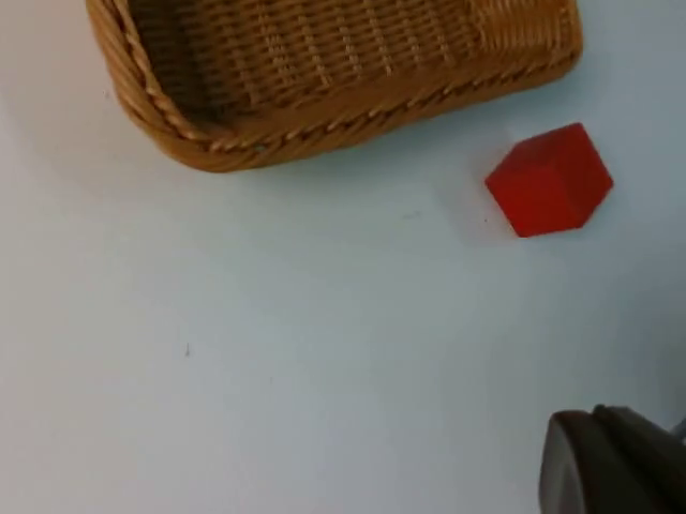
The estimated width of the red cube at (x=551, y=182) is 69 mm.
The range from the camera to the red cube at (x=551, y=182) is 406 mm.
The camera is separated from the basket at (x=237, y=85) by 348 mm.
